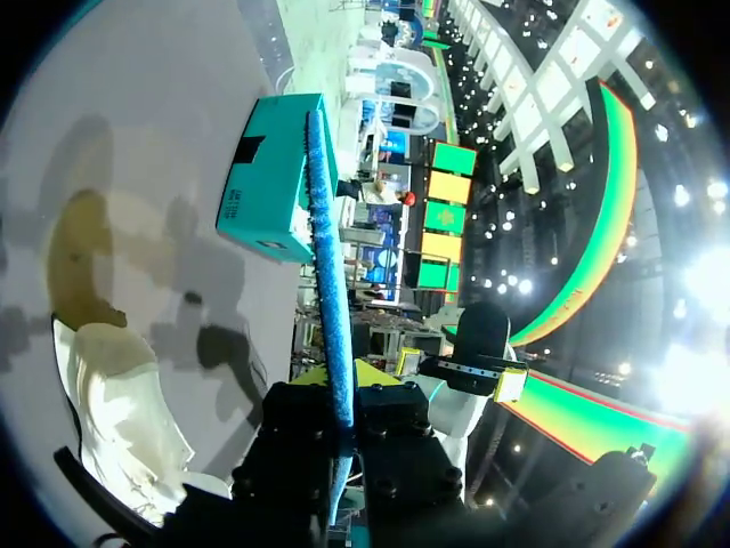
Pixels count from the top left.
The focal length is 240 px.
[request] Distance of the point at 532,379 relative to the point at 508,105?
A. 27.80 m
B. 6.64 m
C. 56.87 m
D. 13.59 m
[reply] B
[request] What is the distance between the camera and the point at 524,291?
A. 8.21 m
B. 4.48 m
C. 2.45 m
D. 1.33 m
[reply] B
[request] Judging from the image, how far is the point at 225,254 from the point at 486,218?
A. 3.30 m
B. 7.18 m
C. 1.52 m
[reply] B
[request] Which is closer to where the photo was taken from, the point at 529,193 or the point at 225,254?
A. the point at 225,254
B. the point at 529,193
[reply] A
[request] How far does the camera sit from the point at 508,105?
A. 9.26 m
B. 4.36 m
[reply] B
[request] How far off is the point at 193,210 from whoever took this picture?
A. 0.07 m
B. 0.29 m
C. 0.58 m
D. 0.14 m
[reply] B
